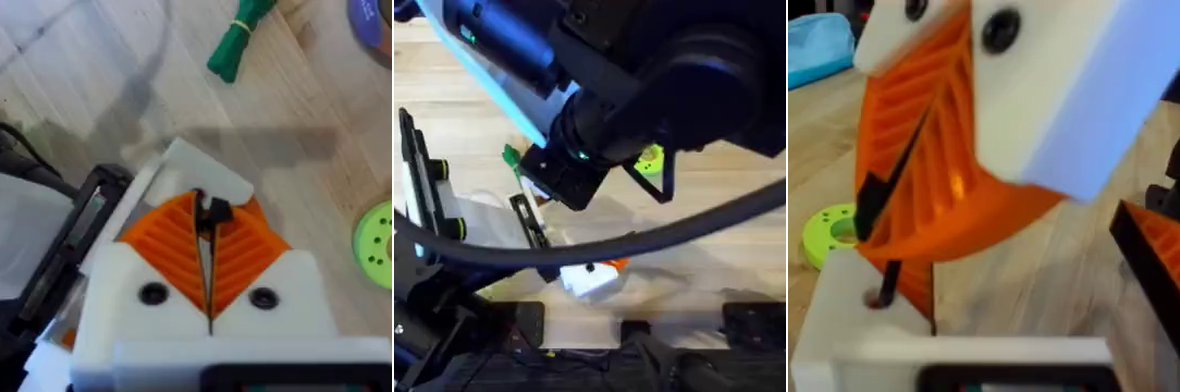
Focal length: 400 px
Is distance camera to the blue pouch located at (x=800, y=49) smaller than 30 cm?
no
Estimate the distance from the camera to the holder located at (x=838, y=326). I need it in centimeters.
10.3
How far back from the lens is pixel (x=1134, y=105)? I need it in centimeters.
9.8
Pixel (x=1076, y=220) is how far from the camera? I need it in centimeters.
48.8
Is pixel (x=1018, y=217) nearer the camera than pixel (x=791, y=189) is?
yes
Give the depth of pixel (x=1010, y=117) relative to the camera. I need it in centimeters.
9.5
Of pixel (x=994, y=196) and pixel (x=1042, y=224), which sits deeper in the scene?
pixel (x=1042, y=224)
